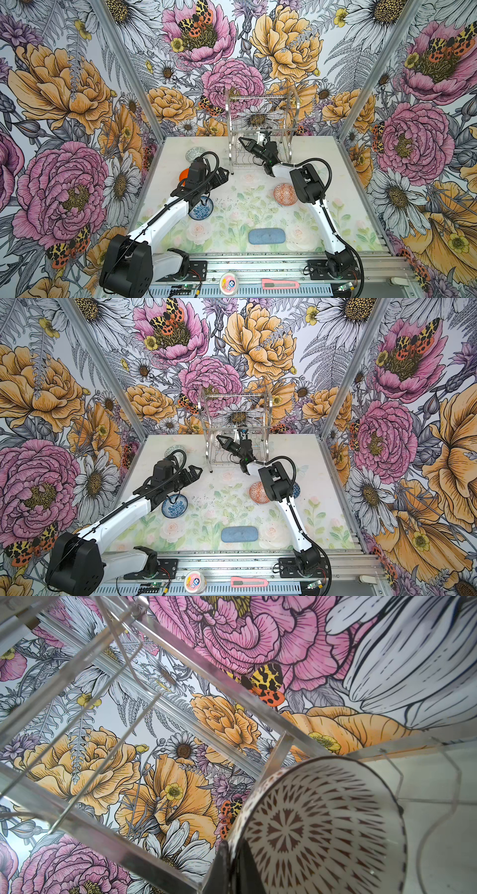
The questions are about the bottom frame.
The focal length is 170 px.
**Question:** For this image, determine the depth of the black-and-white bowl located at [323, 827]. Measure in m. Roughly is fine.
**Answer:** 0.14 metres

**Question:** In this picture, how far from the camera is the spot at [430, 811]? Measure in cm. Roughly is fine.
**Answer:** 16 centimetres

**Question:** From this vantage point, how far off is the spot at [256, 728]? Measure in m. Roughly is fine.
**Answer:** 0.43 metres

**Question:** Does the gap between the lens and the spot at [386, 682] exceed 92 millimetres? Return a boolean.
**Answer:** true

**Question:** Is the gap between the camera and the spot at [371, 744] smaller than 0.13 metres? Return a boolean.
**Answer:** false

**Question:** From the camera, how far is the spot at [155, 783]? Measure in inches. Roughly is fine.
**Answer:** 23 inches

